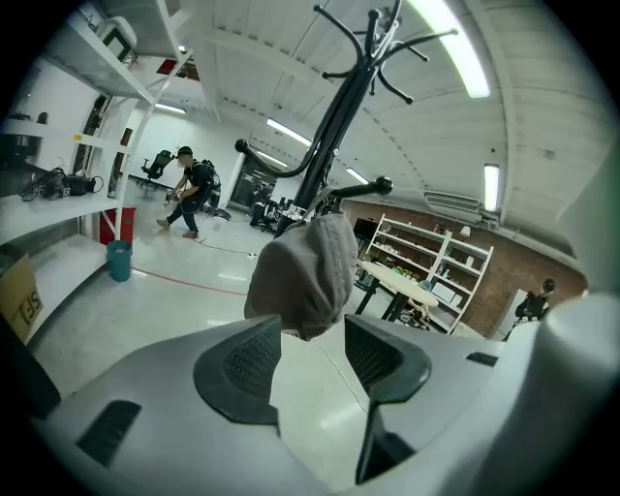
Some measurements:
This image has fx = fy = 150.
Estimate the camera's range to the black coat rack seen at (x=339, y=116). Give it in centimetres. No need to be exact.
20 cm
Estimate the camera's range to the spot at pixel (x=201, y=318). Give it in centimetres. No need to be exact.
88 cm
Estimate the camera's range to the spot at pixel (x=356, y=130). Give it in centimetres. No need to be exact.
221 cm
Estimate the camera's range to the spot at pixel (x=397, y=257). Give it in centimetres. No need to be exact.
343 cm
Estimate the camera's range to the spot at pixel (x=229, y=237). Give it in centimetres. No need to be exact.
262 cm
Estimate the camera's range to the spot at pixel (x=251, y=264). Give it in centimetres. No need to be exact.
202 cm
